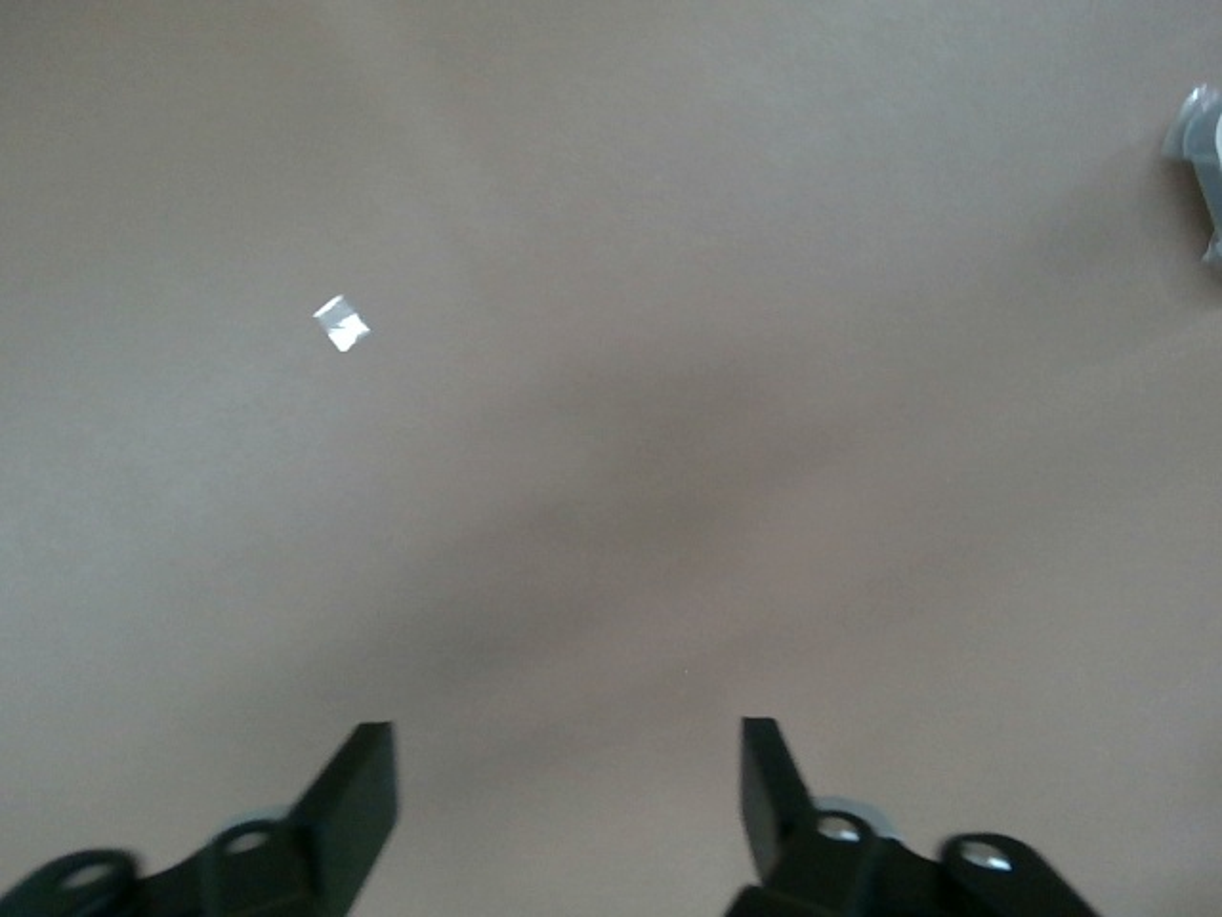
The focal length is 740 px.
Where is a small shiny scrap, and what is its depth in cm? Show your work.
Position in the image: (340, 325)
Edge pixels: (326, 305), (356, 342)
Size in pixels = sqrt((356 - 326)^2 + (342 - 305)^2) = 48 px
Actual size: about 2.9 cm
Depth = focal length * actual size / size in pixels = 740 * 2.9 / 48 = 44.7 cm
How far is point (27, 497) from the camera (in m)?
0.535
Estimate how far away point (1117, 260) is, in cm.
41.0
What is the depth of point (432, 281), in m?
0.455
